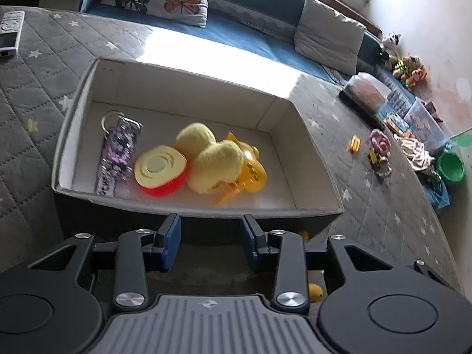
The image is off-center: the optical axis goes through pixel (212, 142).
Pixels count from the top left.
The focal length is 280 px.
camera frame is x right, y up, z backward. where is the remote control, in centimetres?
(-34.3, 20.1, -34.0)
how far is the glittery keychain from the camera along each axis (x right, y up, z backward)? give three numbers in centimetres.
(-8.9, 0.4, -26.2)
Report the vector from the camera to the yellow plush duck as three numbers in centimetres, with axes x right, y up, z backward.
(-0.1, 0.0, -27.0)
